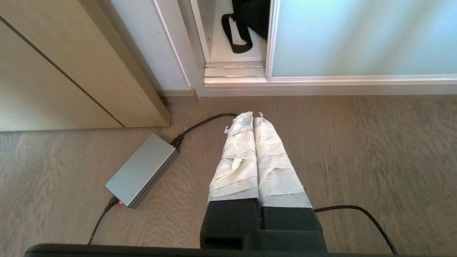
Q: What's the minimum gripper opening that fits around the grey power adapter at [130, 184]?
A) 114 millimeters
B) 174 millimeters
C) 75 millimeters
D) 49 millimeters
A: A
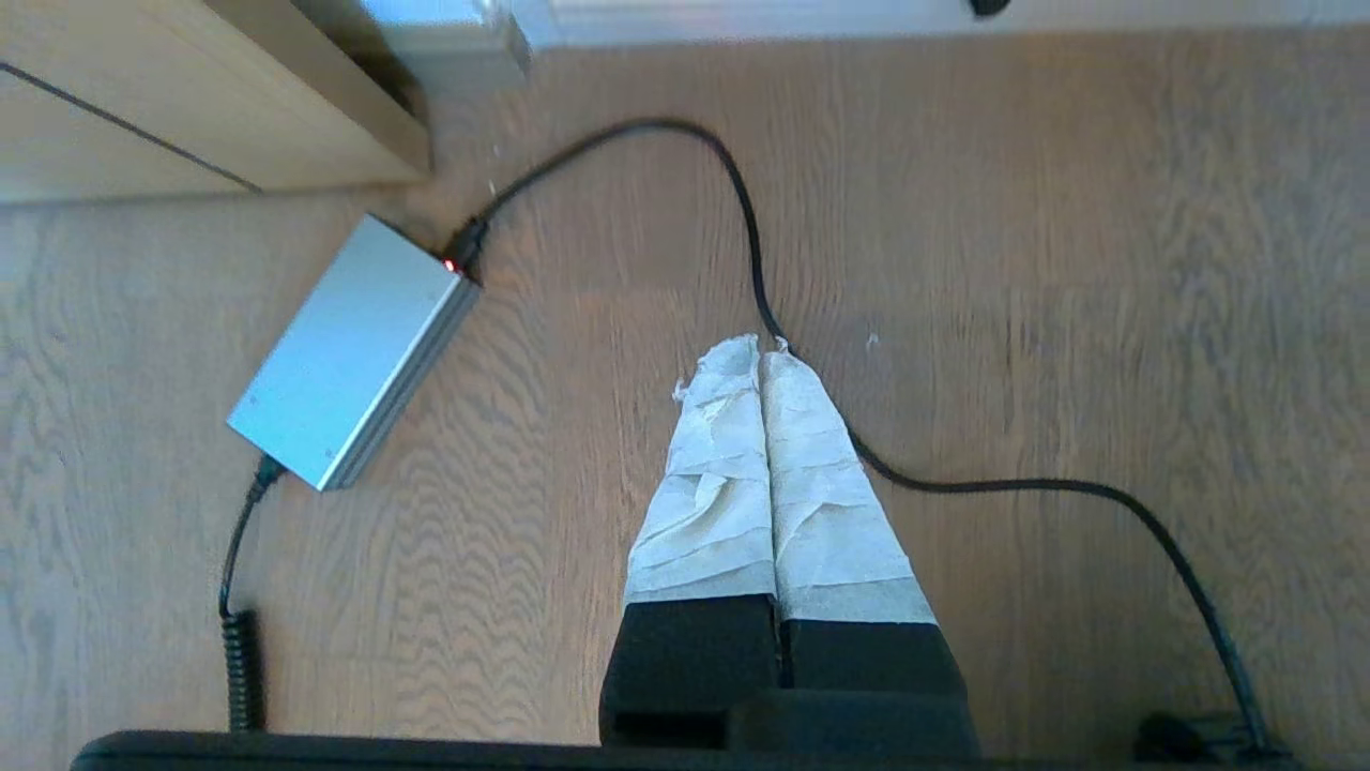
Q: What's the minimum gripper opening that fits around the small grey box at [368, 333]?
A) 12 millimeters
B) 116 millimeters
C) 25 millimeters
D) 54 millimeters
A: B
